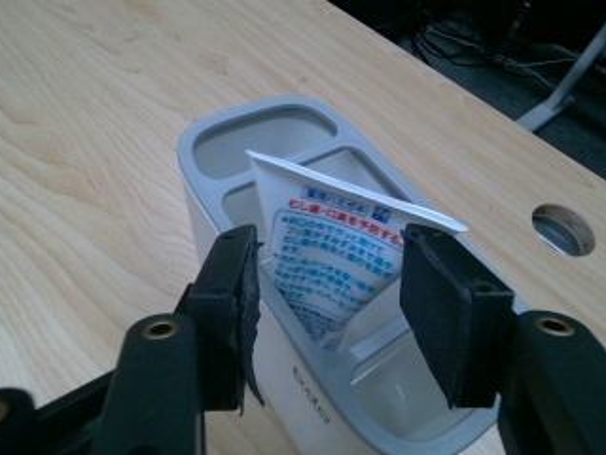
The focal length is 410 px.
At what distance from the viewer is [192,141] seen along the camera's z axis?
166 millimetres

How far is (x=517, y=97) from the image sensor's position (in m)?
1.58

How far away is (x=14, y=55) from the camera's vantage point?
0.35 metres

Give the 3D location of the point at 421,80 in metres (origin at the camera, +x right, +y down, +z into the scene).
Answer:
(0.118, -0.147, 0.412)

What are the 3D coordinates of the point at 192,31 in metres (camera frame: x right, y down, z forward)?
(-0.111, -0.196, 0.408)

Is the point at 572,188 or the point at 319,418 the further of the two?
the point at 572,188

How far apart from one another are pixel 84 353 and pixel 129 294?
1.55 inches

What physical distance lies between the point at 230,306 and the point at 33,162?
0.954ft

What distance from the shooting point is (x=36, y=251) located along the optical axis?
0.826 feet

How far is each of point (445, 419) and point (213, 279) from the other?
9.0 centimetres

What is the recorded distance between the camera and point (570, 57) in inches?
68.53

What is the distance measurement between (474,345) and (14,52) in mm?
437

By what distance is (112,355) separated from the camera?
0.731 ft

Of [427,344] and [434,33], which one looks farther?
[434,33]

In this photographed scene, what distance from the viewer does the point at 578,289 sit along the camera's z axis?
0.29 meters

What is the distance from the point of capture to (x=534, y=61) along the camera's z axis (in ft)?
5.64

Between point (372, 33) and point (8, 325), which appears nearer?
point (8, 325)

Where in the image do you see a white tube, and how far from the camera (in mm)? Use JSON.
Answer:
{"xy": [336, 260], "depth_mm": 114}
